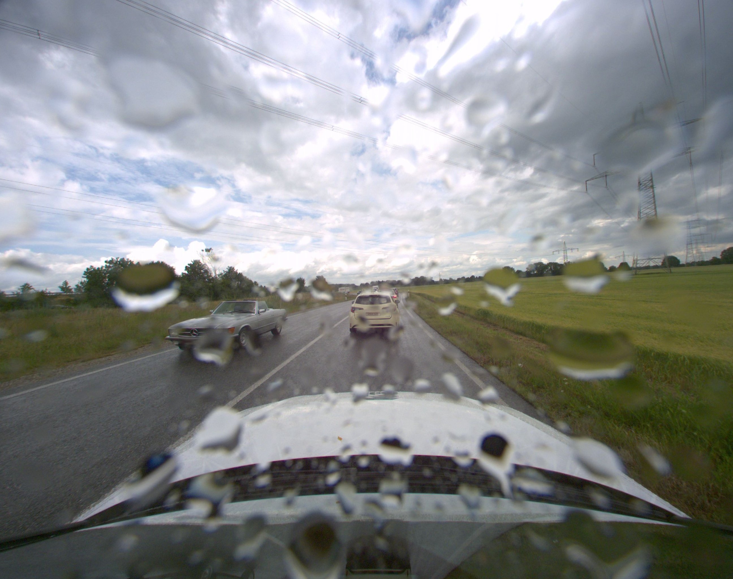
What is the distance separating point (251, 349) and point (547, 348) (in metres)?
9.19

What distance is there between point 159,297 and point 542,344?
7654cm

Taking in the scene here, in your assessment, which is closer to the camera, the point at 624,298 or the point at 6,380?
the point at 6,380

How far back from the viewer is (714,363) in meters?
5.24

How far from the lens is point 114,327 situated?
473 inches

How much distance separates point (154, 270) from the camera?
6808cm

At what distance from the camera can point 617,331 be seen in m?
9.35

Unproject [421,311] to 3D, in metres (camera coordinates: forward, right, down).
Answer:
(17.34, 3.16, 1.45)

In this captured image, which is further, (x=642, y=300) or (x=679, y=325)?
(x=642, y=300)

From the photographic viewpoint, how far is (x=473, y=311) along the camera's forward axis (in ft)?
62.0

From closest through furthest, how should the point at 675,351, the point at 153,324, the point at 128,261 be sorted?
1. the point at 675,351
2. the point at 153,324
3. the point at 128,261

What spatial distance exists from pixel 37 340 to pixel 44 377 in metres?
6.57

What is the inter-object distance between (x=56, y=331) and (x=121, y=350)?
5.79m

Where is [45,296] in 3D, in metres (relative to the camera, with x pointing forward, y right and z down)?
(40.99, -48.79, 1.24)

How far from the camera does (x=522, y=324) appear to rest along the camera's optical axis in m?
12.1

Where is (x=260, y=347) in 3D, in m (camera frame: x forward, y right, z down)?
(7.57, -3.06, 1.63)

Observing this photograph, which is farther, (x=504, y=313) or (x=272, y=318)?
(x=504, y=313)

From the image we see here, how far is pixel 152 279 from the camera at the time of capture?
221 feet

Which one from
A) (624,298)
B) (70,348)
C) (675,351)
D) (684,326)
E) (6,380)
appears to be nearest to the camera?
(6,380)

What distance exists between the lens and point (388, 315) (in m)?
8.83

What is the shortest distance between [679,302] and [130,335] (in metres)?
30.3

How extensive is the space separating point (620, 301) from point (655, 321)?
38.4ft

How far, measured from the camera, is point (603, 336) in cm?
788
